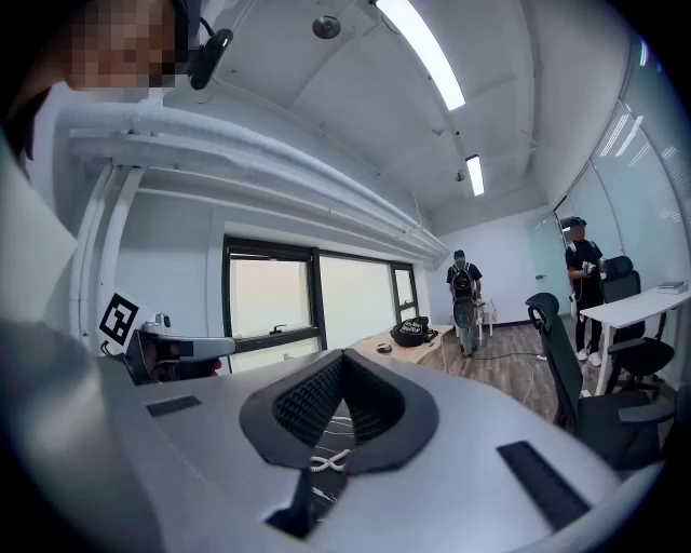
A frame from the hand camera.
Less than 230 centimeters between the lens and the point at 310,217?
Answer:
yes
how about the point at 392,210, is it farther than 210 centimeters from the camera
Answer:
no
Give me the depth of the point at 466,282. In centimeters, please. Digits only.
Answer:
226.4
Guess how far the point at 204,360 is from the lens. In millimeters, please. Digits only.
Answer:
142
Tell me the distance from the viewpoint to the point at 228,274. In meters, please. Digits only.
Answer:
1.178
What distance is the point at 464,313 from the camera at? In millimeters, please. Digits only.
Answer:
2188
